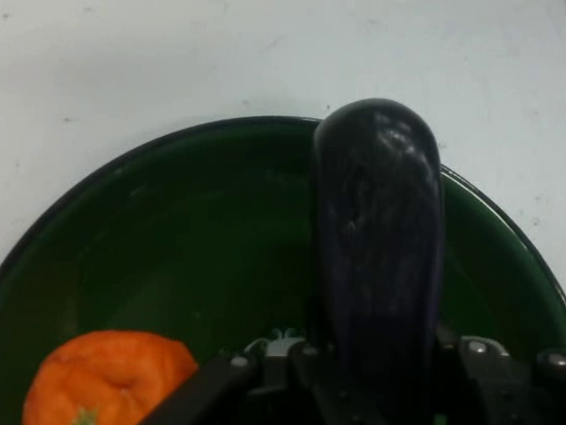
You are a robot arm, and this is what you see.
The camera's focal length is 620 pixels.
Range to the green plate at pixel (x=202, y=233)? Around 252 millimeters.
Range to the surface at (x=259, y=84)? Around 278 millimeters.
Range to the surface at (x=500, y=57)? Around 283 millimeters.
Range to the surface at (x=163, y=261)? Around 250 millimeters.
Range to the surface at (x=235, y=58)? Around 281 millimeters.
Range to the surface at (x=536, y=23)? Around 288 millimeters.
